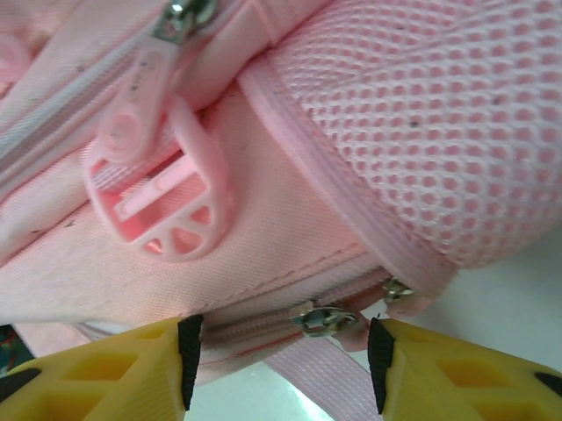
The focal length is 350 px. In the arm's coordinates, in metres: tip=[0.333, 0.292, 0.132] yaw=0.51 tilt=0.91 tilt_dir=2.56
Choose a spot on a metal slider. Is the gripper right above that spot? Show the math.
Metal slider: pixel (327, 317)
Spot straight below the gripper: (285, 333)
Error right in the image ≈ 0.012 m
Error up in the image ≈ 0.005 m
Image right, in the arm's axes = (cos(yaw), sin(yaw)) = (cos(0.51), sin(0.51)) = (0.873, 0.488)
Image up, in the arm's axes = (-sin(yaw), cos(yaw)) = (-0.488, 0.873)
Move = error right × image right + error up × image up = 0.012 × (0.873, 0.488) + 0.005 × (-0.488, 0.873) = (0.008, 0.010) m
Goal = tip + move = (0.333, 0.292) + (0.008, 0.010) = (0.341, 0.302) m
Distance to move = √(0.008² + 0.010²) = 0.013 m
Lined up (within 0.02 m)? 0.013 < 0.02, so yes
